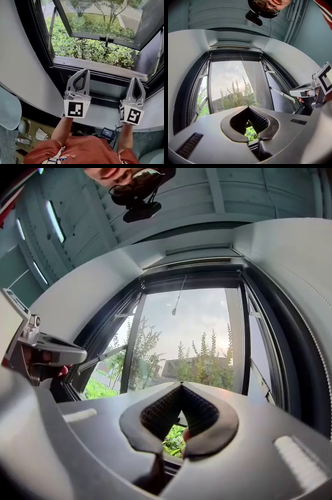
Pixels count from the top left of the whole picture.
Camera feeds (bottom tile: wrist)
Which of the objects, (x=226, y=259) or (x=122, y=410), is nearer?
(x=122, y=410)

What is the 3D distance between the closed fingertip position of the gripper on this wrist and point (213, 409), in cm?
5.5

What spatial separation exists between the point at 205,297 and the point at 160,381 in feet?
1.81

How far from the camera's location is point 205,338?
0.48m

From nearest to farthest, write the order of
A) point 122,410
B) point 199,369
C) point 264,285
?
point 122,410 < point 264,285 < point 199,369

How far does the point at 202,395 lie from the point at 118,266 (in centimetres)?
73.9

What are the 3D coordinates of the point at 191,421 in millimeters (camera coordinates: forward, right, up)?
(84, 24, -96)

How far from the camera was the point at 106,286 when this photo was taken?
49.7cm

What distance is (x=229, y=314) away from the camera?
1.492ft

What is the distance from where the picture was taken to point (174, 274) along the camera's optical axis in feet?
1.89

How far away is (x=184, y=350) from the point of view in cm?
50.9

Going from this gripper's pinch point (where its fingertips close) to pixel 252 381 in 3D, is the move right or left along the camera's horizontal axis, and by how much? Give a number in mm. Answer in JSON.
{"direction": "right", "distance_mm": 328}

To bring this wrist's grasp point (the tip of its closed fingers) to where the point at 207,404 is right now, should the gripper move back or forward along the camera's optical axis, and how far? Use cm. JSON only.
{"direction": "back", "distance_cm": 4.3}

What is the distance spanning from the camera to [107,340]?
0.53m

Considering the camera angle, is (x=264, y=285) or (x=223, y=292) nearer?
(x=264, y=285)

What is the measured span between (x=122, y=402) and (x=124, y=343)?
0.61m

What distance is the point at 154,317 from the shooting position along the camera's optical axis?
65.1 cm

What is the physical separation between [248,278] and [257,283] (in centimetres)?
7.5

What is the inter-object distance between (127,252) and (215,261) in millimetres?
876

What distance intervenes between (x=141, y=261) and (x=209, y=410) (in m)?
0.94

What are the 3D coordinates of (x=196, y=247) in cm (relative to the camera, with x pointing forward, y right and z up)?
(84.0, 30.3, 95.2)

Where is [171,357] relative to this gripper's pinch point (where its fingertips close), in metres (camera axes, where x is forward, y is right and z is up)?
(0.425, 0.016, -0.076)

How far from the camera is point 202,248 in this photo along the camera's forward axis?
0.82 m

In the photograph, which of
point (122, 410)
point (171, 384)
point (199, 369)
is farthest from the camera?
point (199, 369)

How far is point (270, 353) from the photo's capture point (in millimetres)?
197

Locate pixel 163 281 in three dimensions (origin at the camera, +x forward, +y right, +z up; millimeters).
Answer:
(624, -22, 350)

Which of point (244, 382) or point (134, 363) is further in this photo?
point (134, 363)
